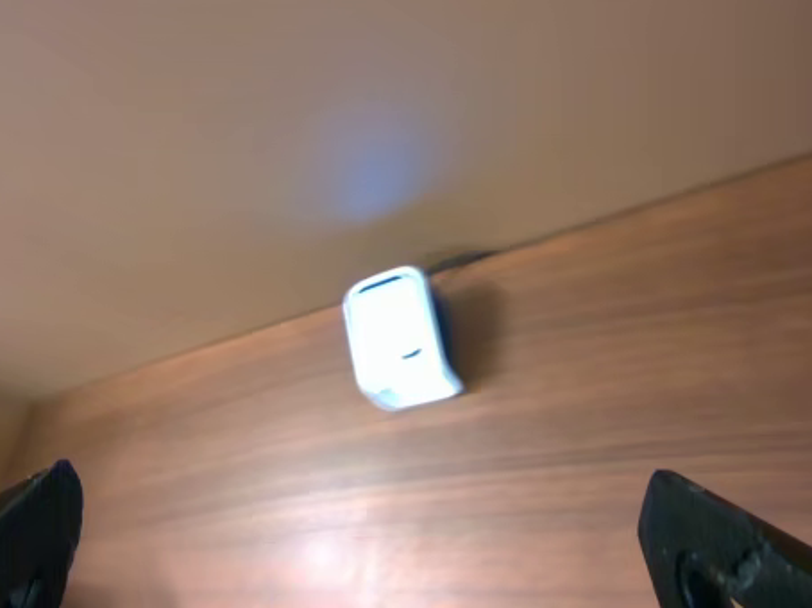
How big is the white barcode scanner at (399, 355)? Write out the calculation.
Actual size ~ 13.7 cm
Edge pixels: (374, 276), (416, 404)
Size in the image = sqrt((416 - 374)**2 + (404 - 276)**2) = 135 px
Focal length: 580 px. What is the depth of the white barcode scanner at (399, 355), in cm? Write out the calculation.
Distance from the camera = focal length * actual size / size in the image = 580 * 13.7 / 135 = 58.9 cm
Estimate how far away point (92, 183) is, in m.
0.567
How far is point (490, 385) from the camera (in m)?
0.572
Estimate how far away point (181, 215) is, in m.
0.605
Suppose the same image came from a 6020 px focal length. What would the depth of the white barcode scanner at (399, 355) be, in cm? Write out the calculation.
Distance from the camera = focal length * actual size / size in the image = 6020 * 13.7 / 135 = 610.9 cm
